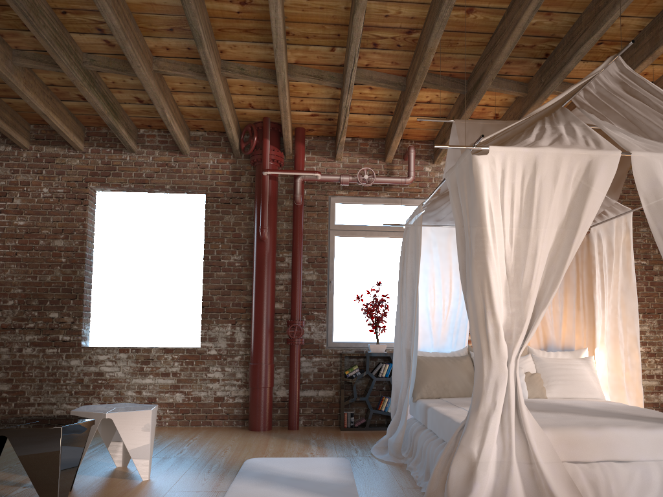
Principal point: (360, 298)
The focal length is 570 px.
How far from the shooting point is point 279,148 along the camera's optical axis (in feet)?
21.1

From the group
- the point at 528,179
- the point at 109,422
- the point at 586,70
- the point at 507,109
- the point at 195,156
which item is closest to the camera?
the point at 528,179

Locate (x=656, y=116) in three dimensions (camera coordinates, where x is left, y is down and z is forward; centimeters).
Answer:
(-186, -114, 359)

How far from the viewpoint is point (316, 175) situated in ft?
20.1

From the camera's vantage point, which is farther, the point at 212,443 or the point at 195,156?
the point at 195,156

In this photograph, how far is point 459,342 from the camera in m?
5.42

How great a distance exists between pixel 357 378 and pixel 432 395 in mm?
1455

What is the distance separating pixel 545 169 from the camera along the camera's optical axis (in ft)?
10.6

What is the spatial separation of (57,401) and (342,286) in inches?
133

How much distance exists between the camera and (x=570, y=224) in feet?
10.7

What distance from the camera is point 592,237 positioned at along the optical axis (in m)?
5.54

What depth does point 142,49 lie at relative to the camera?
4.68 meters

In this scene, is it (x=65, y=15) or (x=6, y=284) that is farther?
(x=6, y=284)

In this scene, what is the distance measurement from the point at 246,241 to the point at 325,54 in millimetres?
2393

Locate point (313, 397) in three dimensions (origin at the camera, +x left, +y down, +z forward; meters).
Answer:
(0.52, 1.13, 6.51)

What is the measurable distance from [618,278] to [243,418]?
4.13 metres

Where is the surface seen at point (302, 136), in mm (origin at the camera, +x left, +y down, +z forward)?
(656, -1823, 6462)

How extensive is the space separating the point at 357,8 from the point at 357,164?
288cm

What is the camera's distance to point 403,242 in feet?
17.5

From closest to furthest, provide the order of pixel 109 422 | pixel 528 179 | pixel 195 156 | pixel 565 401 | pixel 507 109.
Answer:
pixel 528 179, pixel 109 422, pixel 565 401, pixel 507 109, pixel 195 156

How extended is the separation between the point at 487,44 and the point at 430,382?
9.52ft

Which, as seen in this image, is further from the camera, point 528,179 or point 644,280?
point 644,280

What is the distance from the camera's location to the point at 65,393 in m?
6.27
